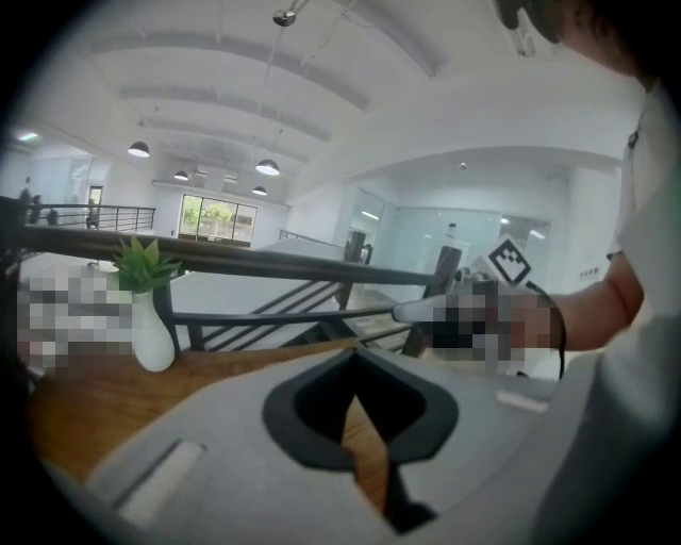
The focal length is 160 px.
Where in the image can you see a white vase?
[153,332]

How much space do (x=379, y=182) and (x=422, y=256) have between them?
198.4 centimetres

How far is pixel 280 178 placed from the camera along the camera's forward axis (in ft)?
18.197

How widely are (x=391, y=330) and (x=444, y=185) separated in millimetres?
3424

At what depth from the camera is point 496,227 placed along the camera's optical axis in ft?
7.338

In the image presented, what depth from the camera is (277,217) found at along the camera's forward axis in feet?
20.153

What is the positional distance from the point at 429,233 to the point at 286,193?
541.4 centimetres

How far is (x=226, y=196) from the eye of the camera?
4.858 meters

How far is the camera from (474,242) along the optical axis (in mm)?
2566

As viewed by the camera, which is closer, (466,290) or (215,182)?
(466,290)

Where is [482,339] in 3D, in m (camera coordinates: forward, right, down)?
(0.155, 0.164, 0.085)

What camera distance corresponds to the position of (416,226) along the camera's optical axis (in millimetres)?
3589

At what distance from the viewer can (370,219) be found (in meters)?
3.833

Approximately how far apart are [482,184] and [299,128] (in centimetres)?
411.8

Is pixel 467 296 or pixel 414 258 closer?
pixel 467 296

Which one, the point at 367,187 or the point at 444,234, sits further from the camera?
the point at 367,187

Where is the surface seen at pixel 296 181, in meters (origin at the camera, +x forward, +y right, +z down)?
(5.211, -1.888, -3.189)

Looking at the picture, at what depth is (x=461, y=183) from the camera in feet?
8.681
